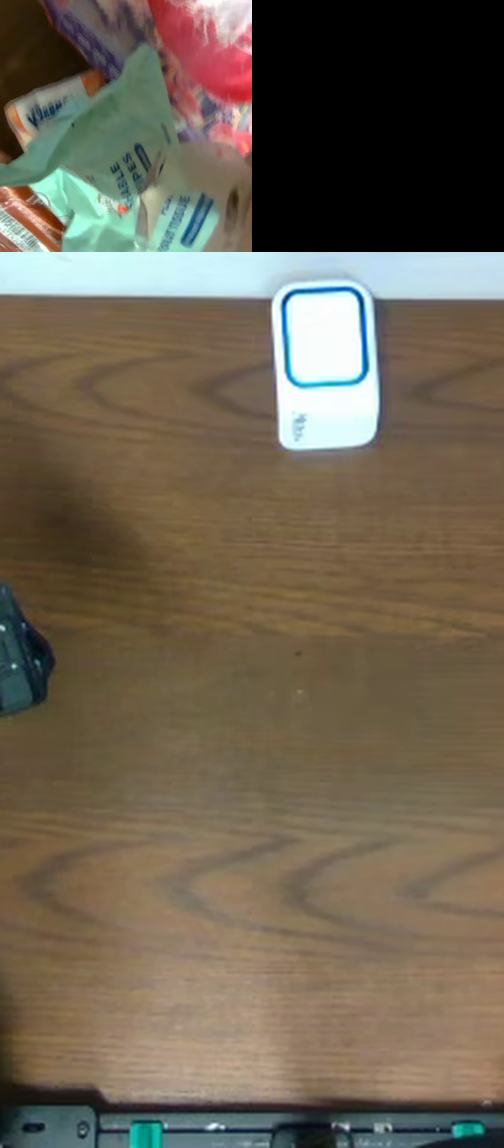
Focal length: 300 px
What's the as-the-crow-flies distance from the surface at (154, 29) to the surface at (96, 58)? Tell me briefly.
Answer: Somewhere around 2.9 cm.
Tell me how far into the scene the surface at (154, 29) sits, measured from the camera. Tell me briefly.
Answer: Approximately 13.2 cm.
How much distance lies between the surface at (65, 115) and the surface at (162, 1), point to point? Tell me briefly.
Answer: Best guess: 6.9 cm.
